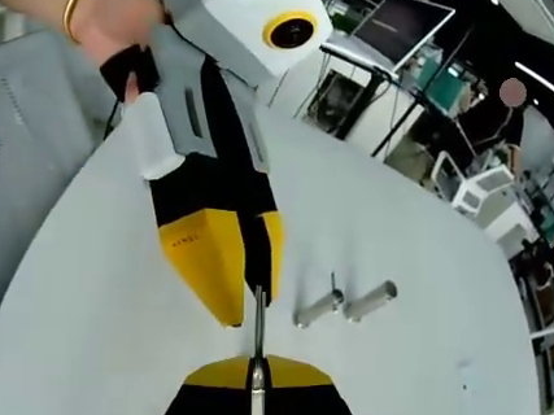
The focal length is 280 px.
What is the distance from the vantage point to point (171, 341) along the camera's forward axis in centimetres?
18.7

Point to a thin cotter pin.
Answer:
[258,327]

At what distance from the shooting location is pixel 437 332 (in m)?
0.33

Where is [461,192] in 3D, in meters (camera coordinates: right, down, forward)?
(1.374, -0.145, 1.711)

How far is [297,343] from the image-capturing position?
0.23m

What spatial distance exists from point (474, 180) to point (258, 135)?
2118mm

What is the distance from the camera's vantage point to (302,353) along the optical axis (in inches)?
9.03

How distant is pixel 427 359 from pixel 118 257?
390 millimetres

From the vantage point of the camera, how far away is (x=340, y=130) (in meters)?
0.87

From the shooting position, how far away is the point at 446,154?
6.082 ft

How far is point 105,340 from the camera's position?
0.16 m

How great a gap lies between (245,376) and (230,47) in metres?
0.14

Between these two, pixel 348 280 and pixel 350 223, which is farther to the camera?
pixel 350 223

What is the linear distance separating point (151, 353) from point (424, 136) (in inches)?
114.37

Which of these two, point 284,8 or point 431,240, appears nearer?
point 284,8

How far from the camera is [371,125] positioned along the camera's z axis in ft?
6.49

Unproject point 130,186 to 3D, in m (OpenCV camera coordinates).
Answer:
(-0.157, -0.026, 0.267)

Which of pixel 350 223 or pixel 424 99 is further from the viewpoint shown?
pixel 424 99
